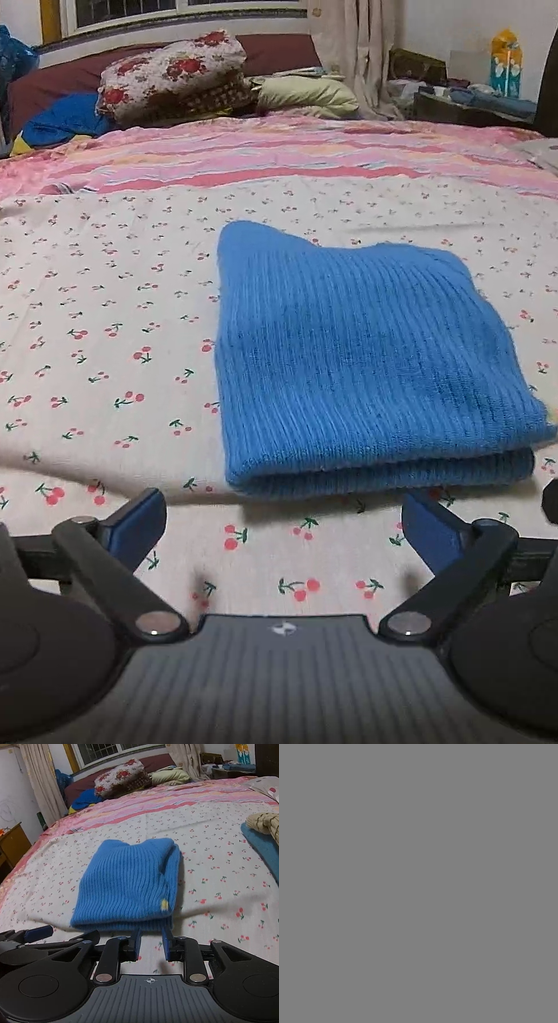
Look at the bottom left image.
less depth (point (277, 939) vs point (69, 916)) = point (277, 939)
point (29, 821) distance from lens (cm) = 186
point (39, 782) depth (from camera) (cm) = 164
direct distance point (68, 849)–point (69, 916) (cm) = 37
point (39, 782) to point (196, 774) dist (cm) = 215
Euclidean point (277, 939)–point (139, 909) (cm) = 20
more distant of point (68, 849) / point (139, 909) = point (68, 849)
